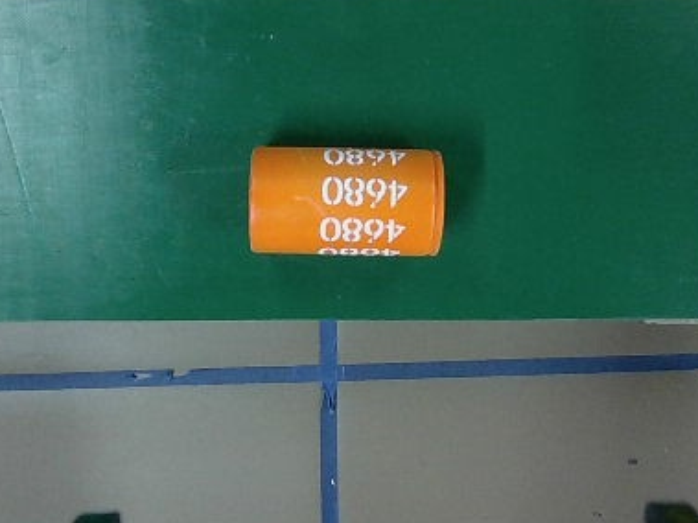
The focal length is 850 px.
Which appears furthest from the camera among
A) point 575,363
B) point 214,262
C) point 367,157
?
point 575,363

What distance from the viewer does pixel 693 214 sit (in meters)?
0.399

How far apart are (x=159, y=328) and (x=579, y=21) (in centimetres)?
27.5

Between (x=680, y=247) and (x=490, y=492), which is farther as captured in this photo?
(x=490, y=492)

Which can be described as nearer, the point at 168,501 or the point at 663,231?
the point at 663,231

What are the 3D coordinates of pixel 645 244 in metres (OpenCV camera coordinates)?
(0.138, -0.008, 0.402)

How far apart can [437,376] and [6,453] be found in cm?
25.5

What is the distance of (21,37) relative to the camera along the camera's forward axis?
1.201 feet

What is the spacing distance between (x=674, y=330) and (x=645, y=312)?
3.80 inches

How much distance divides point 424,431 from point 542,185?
181mm

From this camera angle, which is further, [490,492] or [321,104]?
[490,492]

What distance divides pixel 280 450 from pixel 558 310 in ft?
0.626

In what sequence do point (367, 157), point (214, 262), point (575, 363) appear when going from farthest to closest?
point (575, 363) → point (214, 262) → point (367, 157)

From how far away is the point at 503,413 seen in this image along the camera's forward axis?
0.504 meters

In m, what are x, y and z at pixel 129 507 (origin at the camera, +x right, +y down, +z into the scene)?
(-0.131, 0.146, 0.512)

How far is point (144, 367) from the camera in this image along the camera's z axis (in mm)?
486

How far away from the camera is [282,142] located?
38.4cm

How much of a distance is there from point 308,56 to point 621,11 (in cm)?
13.9

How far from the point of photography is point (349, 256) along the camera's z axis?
0.400m

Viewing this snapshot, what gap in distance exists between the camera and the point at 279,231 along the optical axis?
364 millimetres

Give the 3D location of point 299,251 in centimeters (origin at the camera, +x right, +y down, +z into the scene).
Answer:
(-2.2, -0.5, 37.3)

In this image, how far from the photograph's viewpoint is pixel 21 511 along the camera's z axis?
510 mm

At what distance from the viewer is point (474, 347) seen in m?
0.491
